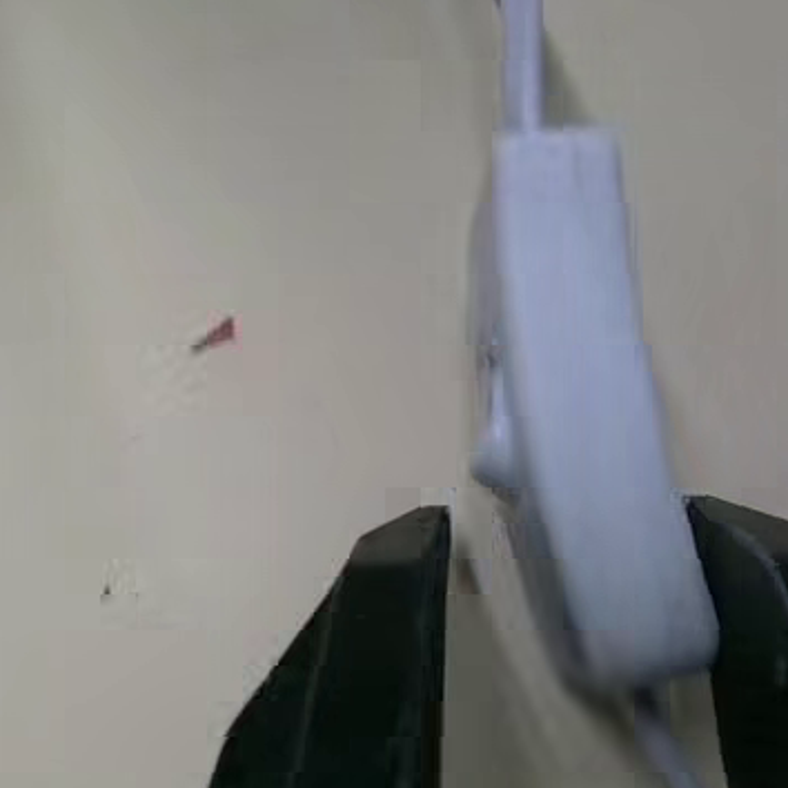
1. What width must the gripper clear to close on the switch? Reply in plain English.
The estimated width of the switch is 18mm.
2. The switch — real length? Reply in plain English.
Based on the photo, the length of the switch is estimated at 56mm.
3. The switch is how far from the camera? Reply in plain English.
The estimated depth of the switch from the camera is 81mm.
